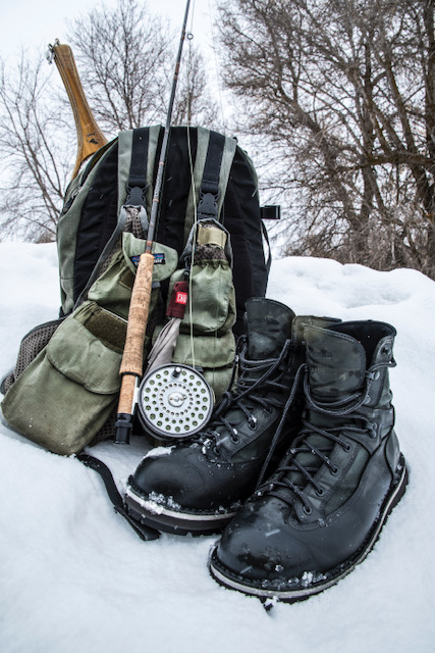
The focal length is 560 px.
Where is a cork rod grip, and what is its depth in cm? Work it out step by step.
Location: (137, 332)
Endpoints: (124, 411), (147, 254)
Apparent size = sqrt((147 - 124)^2 + (411 - 254)^2) = 159 px
Physical size: about 20.6 cm
Depth = focal length * physical size / apparent size = 560 * 20.6 / 159 = 72.6 cm
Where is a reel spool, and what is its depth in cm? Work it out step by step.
Location: (174, 401)
Endpoints: (141, 422), (206, 381)
Apparent size = sqrt((206 - 141)^2 + (422 - 381)^2) = 77 px
Physical size: about 9.5 cm
Depth = focal length * physical size / apparent size = 560 * 9.5 / 77 = 69.1 cm
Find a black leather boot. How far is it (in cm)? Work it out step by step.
Location: (324, 474)
Endpoints: (271, 597), (385, 323)
Apparent size = sqrt((385 - 271)^2 + (597 - 323)^2) = 297 px
Physical size: about 30.7 cm
Depth = focal length * physical size / apparent size = 560 * 30.7 / 297 = 57.9 cm
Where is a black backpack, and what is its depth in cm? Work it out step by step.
Location: (177, 205)
Endpoints: (61, 213), (277, 207)
Apparent size = sqrt((277 - 61)^2 + (213 - 207)^2) = 216 px
Physical size: about 34.3 cm
Depth = focal length * physical size / apparent size = 560 * 34.3 / 216 = 88.9 cm
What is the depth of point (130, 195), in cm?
84.7
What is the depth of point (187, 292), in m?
0.79
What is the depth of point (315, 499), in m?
0.56
